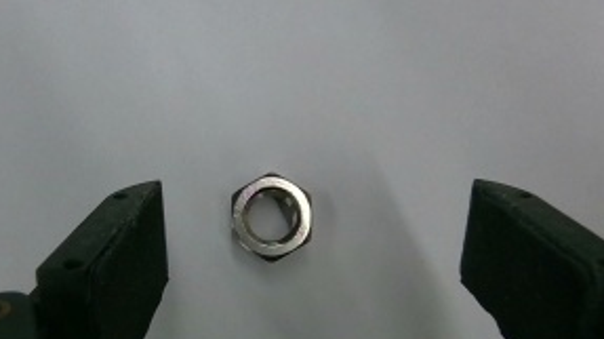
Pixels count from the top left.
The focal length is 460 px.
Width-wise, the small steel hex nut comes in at 22 millimeters.
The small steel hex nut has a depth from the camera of 122 millimeters.
